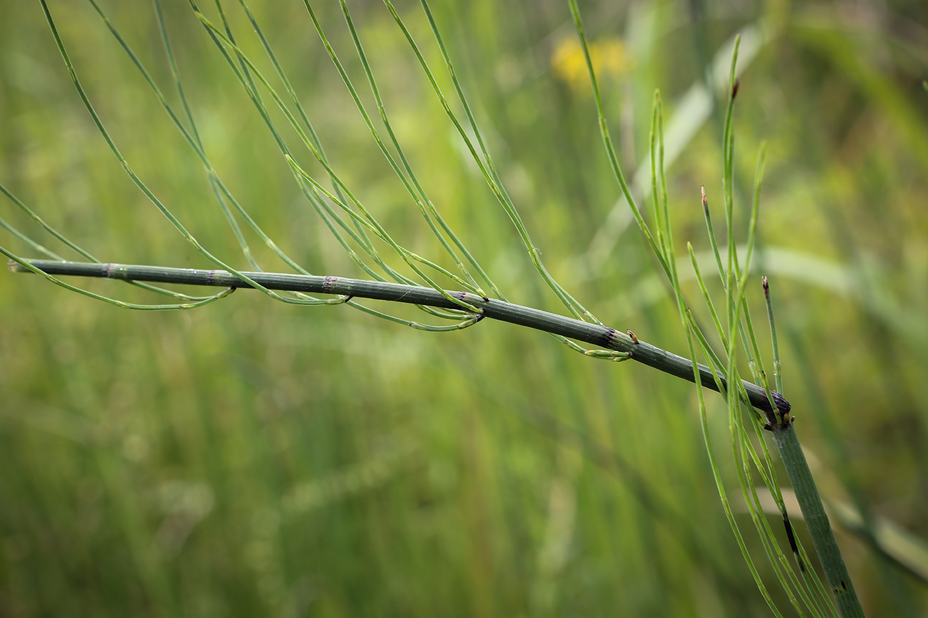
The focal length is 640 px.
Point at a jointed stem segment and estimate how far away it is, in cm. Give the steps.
Position in the image: (428, 299)
Endpoints: (10, 265), (784, 399)
Size in the image = sqrt((784 - 10)**2 + (399 - 265)**2) = 786 px
Real size ~ 18.0 cm
Distance = focal length * real size / size in the image = 640 * 18.0 / 786 = 14.7 cm
